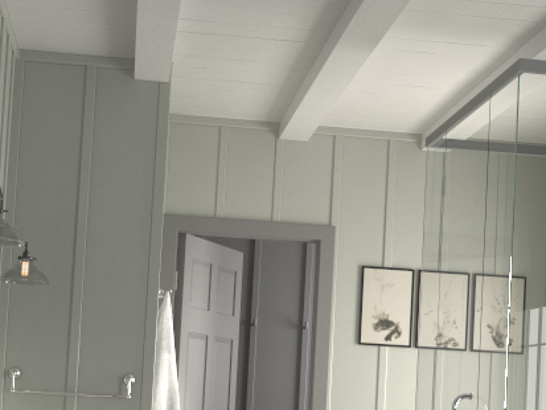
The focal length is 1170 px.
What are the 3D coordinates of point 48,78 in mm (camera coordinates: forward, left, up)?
(5757, 1091, 606)

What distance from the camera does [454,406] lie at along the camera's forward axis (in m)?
4.25

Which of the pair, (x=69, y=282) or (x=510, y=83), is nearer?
(x=510, y=83)

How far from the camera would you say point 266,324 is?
8.04 meters

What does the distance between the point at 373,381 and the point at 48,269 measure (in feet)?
7.04

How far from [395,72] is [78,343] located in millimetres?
2024

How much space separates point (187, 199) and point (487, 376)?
302 cm

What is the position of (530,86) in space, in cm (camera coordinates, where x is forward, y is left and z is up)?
(409, -88, 40)

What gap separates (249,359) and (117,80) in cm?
279

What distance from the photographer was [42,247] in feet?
18.4

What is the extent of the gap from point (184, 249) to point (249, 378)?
1.54 m

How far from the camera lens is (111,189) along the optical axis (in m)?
5.71

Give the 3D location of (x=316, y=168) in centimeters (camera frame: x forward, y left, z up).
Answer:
(691, -26, 21)

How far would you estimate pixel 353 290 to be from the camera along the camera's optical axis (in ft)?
22.4

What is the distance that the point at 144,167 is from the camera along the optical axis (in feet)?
18.9

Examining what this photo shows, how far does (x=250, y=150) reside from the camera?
6.88m

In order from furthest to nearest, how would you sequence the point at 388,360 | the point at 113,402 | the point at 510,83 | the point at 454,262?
the point at 388,360 > the point at 113,402 > the point at 454,262 > the point at 510,83

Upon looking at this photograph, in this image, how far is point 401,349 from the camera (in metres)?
6.80

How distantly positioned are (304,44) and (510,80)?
1.47 m

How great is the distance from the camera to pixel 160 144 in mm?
5772

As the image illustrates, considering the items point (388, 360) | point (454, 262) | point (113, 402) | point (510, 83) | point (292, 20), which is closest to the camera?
point (510, 83)

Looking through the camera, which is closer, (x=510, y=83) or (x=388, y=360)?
(x=510, y=83)

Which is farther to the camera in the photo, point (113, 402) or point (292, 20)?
point (113, 402)
